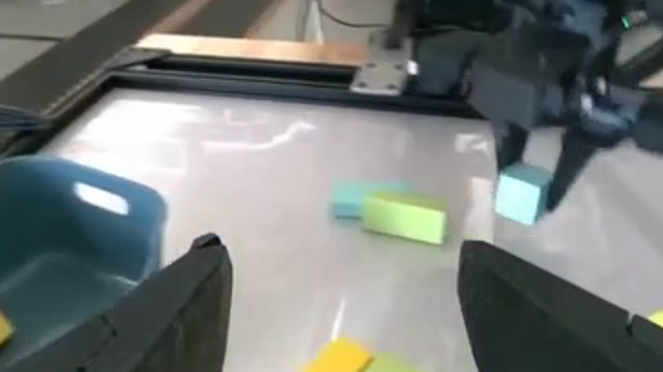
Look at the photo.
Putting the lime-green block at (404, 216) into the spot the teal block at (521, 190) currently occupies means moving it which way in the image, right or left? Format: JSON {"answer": "right"}
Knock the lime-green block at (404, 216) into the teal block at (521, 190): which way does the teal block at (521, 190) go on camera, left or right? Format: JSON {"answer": "right"}
